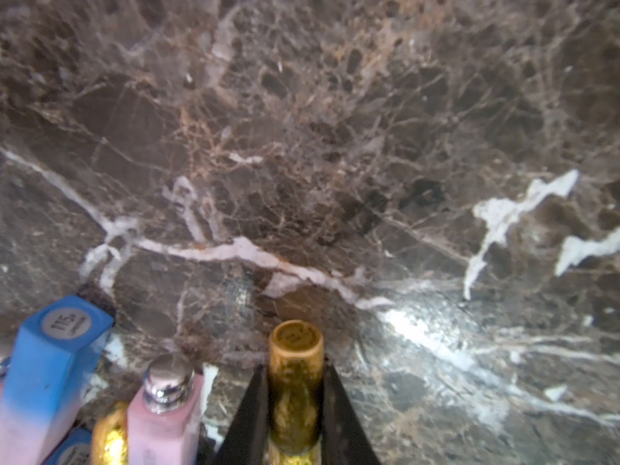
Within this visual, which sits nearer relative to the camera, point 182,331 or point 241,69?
point 241,69

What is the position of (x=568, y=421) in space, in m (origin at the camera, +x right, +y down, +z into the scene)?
(0.093, 0.064, 0.100)

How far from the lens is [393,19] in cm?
6.8

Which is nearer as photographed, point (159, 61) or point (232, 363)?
point (159, 61)

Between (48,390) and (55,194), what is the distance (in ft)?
0.202

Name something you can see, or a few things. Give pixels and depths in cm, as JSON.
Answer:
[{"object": "gold lipstick", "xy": [296, 402], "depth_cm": 7.8}]

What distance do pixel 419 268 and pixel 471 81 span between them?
0.168ft

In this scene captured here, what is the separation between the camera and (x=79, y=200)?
0.085 metres

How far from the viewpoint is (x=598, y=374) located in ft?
0.308

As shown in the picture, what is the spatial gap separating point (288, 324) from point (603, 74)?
0.343 feet

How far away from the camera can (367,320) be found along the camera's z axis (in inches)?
3.62

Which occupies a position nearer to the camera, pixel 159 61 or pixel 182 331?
pixel 159 61

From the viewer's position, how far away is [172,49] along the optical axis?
72 mm

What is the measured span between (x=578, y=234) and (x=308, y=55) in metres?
0.092

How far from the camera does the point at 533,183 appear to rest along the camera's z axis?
7.8 centimetres

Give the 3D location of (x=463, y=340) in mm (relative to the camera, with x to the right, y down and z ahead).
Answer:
(52, 35, 93)

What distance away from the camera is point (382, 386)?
99 mm

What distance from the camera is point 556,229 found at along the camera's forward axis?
0.081 meters
